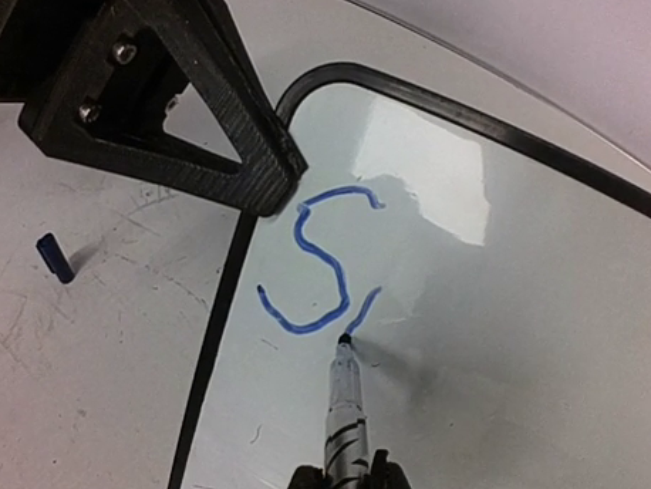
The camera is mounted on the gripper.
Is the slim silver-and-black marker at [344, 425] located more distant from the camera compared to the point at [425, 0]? no
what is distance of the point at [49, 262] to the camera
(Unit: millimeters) 277 mm
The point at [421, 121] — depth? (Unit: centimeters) 12.4 cm
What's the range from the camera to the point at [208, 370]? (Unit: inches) 6.6 in
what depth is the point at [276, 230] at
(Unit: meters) 0.145 m
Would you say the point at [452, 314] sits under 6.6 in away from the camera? yes
